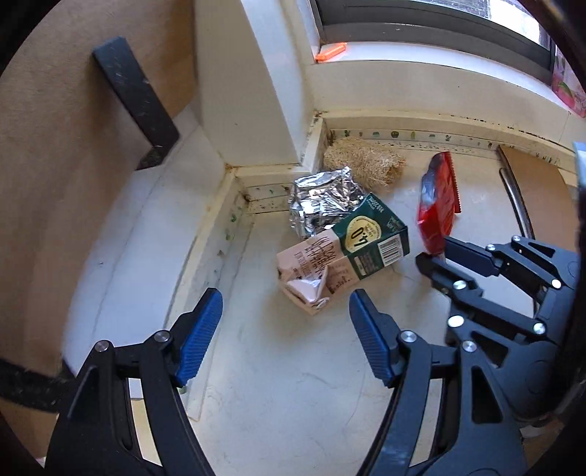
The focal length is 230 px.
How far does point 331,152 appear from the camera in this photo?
0.251m

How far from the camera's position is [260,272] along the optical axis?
0.202 metres

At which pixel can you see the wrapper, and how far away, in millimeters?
[438,209], 130 millimeters

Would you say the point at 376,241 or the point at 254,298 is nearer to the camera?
the point at 376,241

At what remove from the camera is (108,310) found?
0.345 ft

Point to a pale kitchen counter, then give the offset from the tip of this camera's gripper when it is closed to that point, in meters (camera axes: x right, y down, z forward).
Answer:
(293, 385), offset (0.004, 0.084, 0.013)

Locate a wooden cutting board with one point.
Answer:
(55, 147)

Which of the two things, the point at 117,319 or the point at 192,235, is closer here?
the point at 117,319

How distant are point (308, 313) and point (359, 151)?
18.7 cm

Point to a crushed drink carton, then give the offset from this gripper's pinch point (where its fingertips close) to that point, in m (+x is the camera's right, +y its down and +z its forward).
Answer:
(341, 256), offset (0.038, -0.016, 0.030)

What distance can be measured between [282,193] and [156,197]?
0.134 meters

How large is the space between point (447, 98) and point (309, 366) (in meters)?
0.344

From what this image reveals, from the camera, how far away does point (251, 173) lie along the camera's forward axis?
23.5 cm

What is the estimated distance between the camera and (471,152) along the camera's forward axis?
21.0 centimetres

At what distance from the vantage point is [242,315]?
0.606 feet

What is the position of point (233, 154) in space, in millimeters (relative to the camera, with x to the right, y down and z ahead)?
(-59, -81, 226)

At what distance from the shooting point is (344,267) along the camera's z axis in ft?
0.533

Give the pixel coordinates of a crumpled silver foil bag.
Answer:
(322, 201)

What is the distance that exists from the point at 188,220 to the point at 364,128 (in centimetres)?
24.3

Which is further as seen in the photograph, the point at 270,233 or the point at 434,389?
the point at 270,233

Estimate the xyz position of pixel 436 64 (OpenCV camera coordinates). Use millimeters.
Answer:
(181, -204, 173)

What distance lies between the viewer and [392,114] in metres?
0.246
